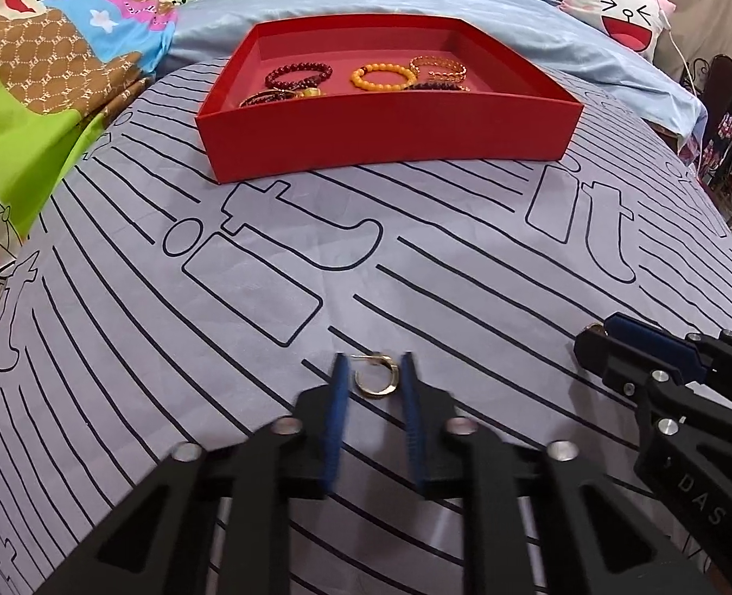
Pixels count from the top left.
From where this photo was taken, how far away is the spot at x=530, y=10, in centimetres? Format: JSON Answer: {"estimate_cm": 51.9}
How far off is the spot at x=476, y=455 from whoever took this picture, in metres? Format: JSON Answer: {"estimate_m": 0.068}
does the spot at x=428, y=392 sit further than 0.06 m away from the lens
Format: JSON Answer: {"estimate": true}
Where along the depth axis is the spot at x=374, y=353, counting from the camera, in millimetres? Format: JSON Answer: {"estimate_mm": 134}
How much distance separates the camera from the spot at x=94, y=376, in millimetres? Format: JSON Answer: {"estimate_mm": 121}
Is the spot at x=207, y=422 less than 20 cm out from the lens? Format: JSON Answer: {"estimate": true}
